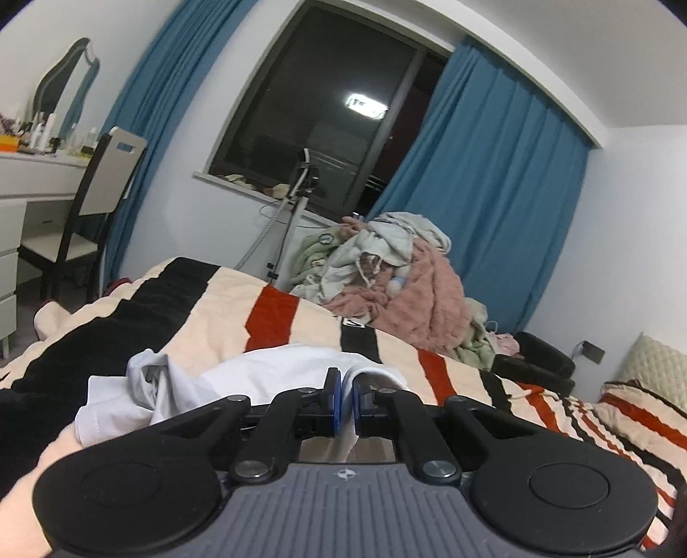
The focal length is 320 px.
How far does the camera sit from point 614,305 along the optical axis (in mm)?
1417

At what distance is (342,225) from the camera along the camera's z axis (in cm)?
150.0

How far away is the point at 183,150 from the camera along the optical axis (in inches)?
59.77

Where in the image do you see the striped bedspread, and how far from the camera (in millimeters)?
(206, 318), 466 millimeters

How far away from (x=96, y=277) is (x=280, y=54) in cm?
165.3

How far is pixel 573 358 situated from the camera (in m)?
1.614

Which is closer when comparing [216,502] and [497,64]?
[216,502]

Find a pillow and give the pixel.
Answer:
[653, 374]

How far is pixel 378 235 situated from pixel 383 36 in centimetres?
147.2

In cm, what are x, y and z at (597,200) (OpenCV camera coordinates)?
(182.7, -72.8, 171.3)

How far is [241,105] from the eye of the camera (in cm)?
156.1

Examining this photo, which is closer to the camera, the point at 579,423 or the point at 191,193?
the point at 579,423

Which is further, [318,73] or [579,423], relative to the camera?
[318,73]

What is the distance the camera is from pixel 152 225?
1.583 metres

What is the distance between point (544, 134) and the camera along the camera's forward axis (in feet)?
5.698

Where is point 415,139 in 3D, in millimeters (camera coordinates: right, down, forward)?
(438, -1018, 1805)

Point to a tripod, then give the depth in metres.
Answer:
(292,215), 1.435 metres

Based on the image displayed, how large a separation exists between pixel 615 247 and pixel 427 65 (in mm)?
1733

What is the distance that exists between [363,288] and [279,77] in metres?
1.406

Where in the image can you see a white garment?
[258, 378]

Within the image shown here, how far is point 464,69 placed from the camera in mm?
1535
